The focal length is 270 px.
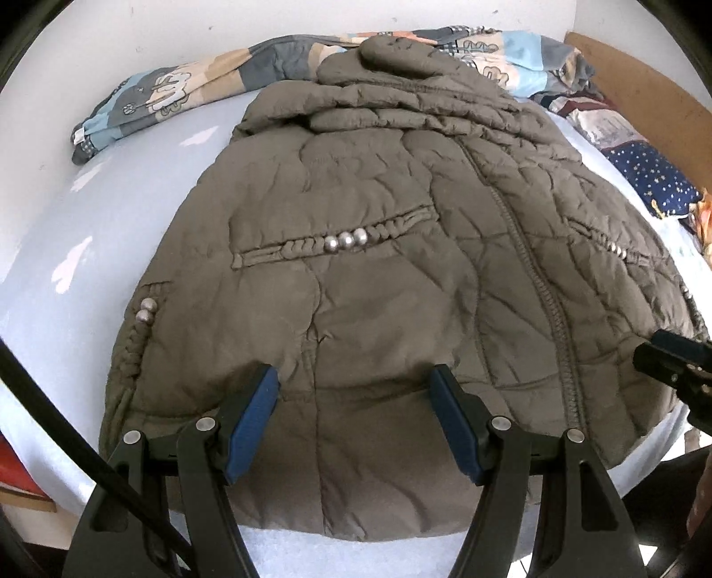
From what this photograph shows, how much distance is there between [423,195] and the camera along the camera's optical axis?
18.2 centimetres

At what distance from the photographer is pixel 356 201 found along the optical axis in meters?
0.179

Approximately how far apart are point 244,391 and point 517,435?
9.4 centimetres

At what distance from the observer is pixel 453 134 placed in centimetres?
25.4

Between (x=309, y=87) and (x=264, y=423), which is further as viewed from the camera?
(x=309, y=87)

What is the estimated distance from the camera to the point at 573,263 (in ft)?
0.488

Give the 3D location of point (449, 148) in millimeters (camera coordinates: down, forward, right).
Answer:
(-143, 225, 92)

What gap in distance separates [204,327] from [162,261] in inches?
2.69

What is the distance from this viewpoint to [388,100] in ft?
0.760

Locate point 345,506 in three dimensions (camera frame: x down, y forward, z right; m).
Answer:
(0.090, 0.093, -0.003)

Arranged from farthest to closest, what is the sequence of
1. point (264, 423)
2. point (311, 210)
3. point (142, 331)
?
point (311, 210) > point (142, 331) > point (264, 423)

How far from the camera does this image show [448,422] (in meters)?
0.087

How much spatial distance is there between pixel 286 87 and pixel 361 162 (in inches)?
7.26

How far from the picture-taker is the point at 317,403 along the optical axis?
12.0cm

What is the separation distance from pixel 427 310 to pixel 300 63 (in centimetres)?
68.4

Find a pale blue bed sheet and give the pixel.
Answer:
(111, 213)

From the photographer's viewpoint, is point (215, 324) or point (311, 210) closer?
point (215, 324)

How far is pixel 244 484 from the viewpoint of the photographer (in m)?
0.095
